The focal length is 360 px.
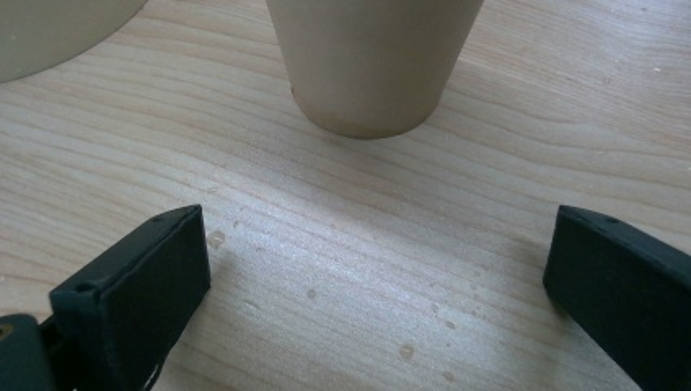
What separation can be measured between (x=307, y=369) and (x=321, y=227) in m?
0.04

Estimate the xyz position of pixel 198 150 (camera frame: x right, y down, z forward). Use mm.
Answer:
(-49, -15, 117)

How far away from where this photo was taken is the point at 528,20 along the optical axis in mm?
145

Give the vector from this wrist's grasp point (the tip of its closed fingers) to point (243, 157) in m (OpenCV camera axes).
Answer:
(-0.042, -0.019, 0.003)

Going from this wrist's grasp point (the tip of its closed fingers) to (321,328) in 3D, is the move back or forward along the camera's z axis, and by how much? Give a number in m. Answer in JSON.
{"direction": "back", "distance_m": 0.020}

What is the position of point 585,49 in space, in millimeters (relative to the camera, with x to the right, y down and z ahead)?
(94, -57, 138)

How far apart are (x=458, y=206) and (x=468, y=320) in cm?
3.3

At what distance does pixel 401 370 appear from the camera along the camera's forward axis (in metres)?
0.09

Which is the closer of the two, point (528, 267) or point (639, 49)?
point (528, 267)

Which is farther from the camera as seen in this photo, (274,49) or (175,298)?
(274,49)

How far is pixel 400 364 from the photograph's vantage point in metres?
0.09

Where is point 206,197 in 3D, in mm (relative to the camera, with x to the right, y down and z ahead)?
(-43, 1, 109)

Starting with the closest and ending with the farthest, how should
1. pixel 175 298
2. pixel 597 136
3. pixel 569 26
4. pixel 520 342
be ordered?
pixel 175 298 < pixel 520 342 < pixel 597 136 < pixel 569 26

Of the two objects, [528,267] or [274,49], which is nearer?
[528,267]

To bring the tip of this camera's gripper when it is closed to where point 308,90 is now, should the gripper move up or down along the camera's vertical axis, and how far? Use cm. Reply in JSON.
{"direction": "up", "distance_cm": 3.8}

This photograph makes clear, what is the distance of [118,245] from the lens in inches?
2.54

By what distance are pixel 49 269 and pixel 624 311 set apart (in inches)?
5.51

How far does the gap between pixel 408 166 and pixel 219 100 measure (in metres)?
0.07

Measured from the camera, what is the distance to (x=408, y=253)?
0.10 metres

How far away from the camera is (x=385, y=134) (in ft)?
0.38

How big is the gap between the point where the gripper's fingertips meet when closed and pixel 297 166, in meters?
0.03

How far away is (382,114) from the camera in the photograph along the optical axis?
10.7 centimetres

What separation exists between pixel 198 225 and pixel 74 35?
0.358ft

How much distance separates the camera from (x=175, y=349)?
91 millimetres

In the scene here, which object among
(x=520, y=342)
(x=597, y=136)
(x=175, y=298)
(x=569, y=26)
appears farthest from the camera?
(x=569, y=26)

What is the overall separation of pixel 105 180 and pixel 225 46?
2.63 inches

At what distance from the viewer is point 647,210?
10.7cm
